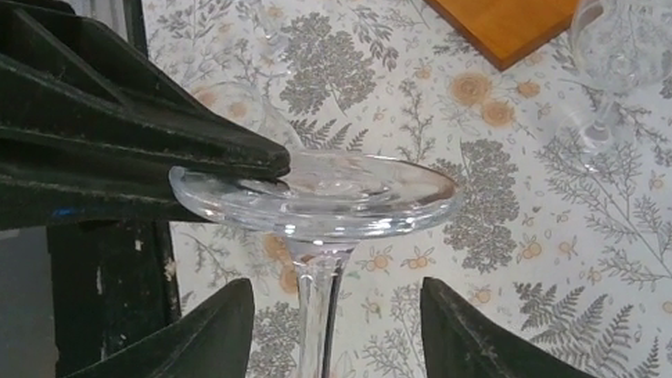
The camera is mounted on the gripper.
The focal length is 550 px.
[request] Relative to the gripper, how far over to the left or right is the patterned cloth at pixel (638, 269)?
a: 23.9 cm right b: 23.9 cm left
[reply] a
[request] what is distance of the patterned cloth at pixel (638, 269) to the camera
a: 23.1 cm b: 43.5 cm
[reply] b
